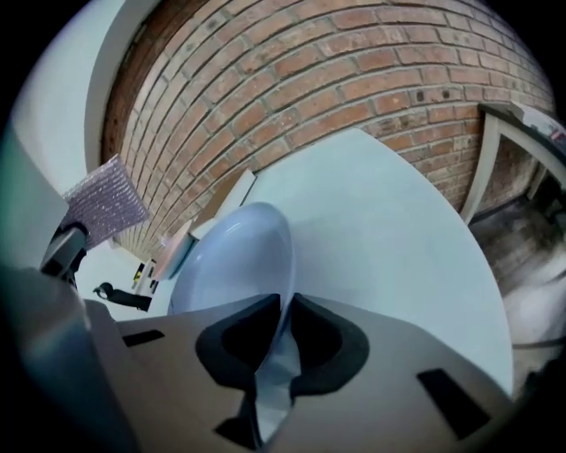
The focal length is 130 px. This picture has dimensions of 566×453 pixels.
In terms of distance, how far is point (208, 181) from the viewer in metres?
0.47

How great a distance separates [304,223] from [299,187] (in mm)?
98

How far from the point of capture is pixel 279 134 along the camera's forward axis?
1.088ft

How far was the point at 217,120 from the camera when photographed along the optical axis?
0.30 meters

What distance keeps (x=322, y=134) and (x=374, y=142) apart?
0.16 m

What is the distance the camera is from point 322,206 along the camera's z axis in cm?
19.0

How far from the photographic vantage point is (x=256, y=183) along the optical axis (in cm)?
37.9

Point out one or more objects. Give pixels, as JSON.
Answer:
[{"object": "blue plate", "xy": [231, 257]}]

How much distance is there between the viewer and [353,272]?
11.2 centimetres

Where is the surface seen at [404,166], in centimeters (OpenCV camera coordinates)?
(17.1, -8.4, 14.4)

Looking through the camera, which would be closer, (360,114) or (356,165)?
(356,165)

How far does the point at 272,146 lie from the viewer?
36.0 centimetres

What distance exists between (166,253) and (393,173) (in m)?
0.73

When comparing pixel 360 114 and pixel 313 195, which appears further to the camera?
pixel 360 114

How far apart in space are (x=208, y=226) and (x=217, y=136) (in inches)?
11.14

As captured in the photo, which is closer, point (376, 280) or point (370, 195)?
point (376, 280)

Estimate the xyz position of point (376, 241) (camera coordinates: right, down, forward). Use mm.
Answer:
(92, 16, 120)

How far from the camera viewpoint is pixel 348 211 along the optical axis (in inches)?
6.36
